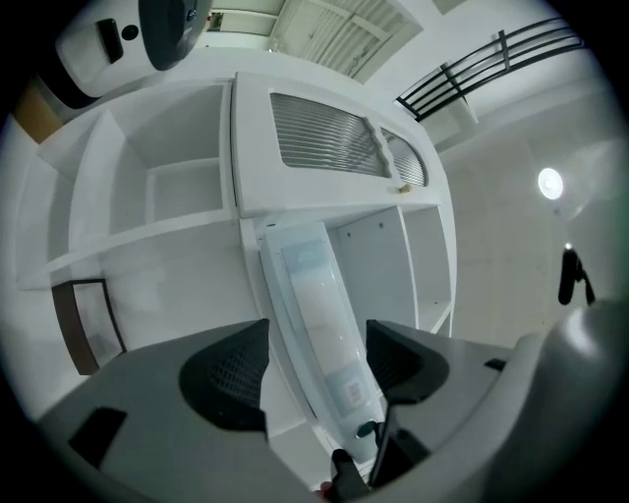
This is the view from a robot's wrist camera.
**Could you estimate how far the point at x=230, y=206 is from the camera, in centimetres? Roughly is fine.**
15 centimetres.

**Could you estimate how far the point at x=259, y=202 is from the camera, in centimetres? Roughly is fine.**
16 centimetres.

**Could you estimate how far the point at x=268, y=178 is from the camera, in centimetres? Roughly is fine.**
16 centimetres.

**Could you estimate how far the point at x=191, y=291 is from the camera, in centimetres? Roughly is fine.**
29 centimetres.

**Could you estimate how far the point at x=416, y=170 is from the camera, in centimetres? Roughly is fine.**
38 centimetres.

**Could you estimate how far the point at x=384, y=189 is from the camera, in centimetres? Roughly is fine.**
27 centimetres.

